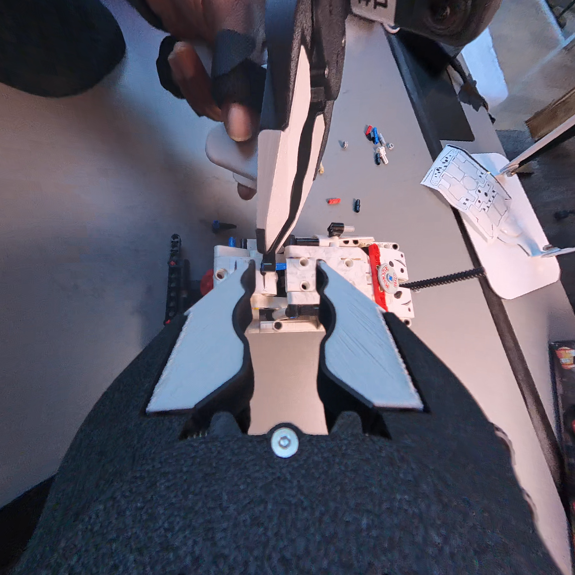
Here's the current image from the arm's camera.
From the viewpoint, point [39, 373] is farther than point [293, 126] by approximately 4.7 cm.
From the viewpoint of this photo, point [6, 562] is 13.4 cm away.
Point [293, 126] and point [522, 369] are 40.2 cm apart.
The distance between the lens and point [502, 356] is 30.7 cm.
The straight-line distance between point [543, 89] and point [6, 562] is 354.5 cm.
